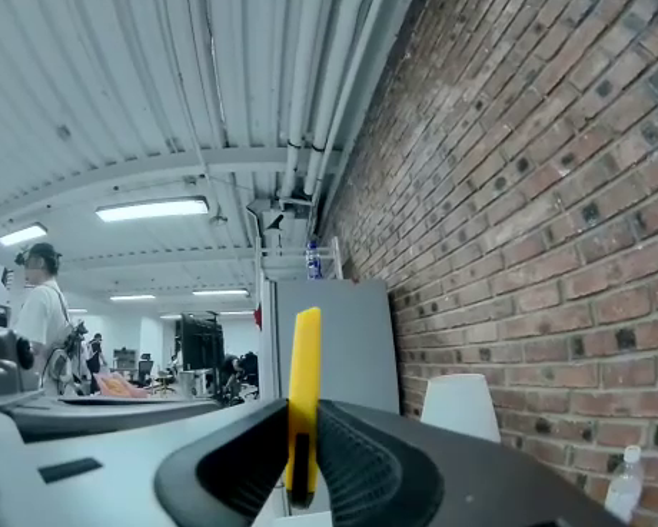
Looking at the yellow utility knife located at <303, 397> and point <469, 307>, what sits nearer the lens is the yellow utility knife located at <303, 397>.
The range from the camera to point <115, 312> is one hundred twelve inches.
Of point <465, 126> and point <416, 413>, the more remote from the camera is point <416, 413>.
The distance from the camera to point <282, 272> comes out to sixty-seven inches.
The straight-line distance between point <469, 307> and the yellow utility knife located at <303, 397> is twenty-six inches.
The estimated distance from point <465, 126> to point <282, 272> is fifty-eight inches.
Seen from the camera, point <455, 297> lies at a depth of twenty-five inches.
